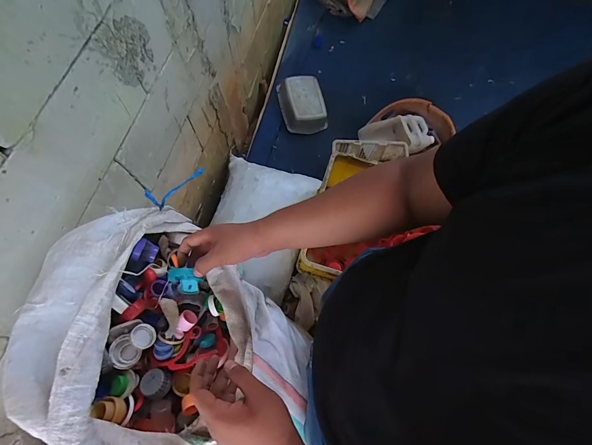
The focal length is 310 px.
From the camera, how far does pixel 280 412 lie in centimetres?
37.0

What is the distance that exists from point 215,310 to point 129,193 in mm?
461

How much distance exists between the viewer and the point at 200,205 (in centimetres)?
132.7

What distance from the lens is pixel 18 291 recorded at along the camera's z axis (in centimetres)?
57.3

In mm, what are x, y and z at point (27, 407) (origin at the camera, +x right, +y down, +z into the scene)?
(-342, 236, 396)

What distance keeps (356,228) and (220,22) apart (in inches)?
41.03

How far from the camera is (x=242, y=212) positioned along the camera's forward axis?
4.093 ft

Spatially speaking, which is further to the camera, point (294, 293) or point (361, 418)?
point (294, 293)

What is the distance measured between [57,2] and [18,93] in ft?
0.56

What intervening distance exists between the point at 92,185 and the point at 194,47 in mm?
564

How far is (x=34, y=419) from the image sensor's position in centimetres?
39.0

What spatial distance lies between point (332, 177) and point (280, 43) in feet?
3.88

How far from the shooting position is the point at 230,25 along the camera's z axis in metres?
1.23

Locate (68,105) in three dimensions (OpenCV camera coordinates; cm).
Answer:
(-43.4, -22.4, 59.2)

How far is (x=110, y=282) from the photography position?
0.46 metres

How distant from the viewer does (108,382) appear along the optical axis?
48.7 cm

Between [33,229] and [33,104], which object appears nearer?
[33,104]

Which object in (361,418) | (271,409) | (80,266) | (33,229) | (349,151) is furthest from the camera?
(349,151)

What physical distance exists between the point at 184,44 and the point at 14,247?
70.7cm

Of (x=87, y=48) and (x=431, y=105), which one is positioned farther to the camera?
(x=431, y=105)

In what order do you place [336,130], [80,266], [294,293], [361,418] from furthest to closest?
1. [336,130]
2. [294,293]
3. [80,266]
4. [361,418]

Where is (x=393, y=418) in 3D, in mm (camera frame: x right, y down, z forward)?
(87, 175, 278)

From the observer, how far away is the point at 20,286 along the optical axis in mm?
575
